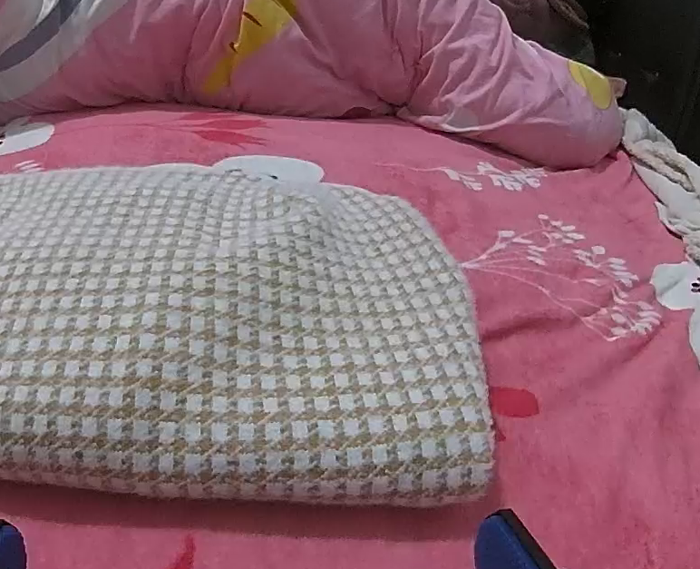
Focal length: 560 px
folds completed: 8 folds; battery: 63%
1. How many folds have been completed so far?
So far, 8 folds have been completed.
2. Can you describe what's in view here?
A folded beige-and-white checked fabric item lies on a pink bed cover with white floral designs, with bunched pink bedding behind it and two blue-and-black gripper tips at the bottom edge.
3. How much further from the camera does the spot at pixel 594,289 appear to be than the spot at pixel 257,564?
around 23.2 centimeters
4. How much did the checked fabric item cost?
The photo can't tell me that.
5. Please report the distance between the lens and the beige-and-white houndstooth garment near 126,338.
around 23.8 centimeters
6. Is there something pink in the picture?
Yes, the bedding is pink.
